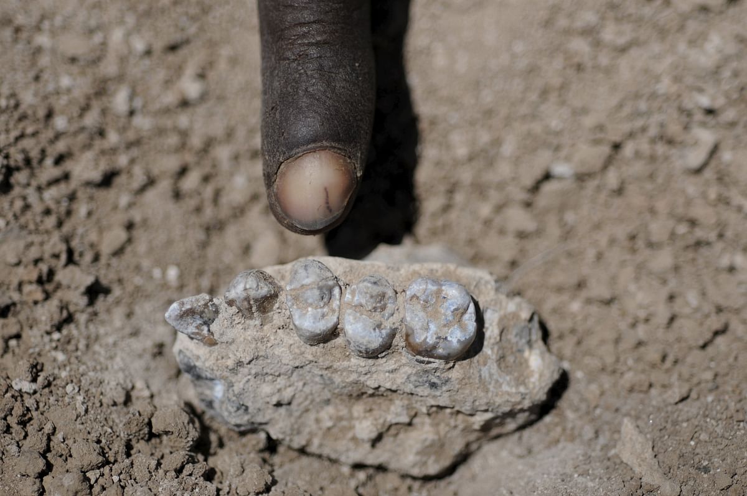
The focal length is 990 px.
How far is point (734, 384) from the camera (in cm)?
16.2
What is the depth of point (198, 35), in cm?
18.3
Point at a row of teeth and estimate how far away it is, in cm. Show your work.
Position in the image: (361, 313)
Endpoints: (177, 302), (475, 320)
Size in pixels = sqrt((475 - 177)^2 + (320 - 302)^2) = 299 px
Real size: about 4.5 cm
Depth = focal length * real size / size in pixels = 990 * 4.5 / 299 = 14.9 cm
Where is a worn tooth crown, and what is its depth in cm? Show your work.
Position in the image: (438, 319)
Endpoints: (427, 277), (449, 359)
Size in pixels = sqrt((449 - 427)^2 + (359 - 277)^2) = 85 px
Real size: about 1.3 cm
Depth = focal length * real size / size in pixels = 990 * 1.3 / 85 = 15.1 cm
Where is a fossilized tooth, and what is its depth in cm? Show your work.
Position in the image: (370, 316)
Endpoints: (366, 357), (373, 275)
Size in pixels = sqrt((373 - 366)^2 + (357 - 275)^2) = 82 px
Real size: about 1.2 cm
Depth = focal length * real size / size in pixels = 990 * 1.2 / 82 = 14.5 cm
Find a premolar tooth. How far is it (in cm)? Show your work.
Position in the image: (313, 301)
Endpoints: (309, 260), (318, 343)
Size in pixels = sqrt((318 - 309)^2 + (343 - 260)^2) = 83 px
Real size: about 1.3 cm
Depth = focal length * real size / size in pixels = 990 * 1.3 / 83 = 15.5 cm
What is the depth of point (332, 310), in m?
0.15
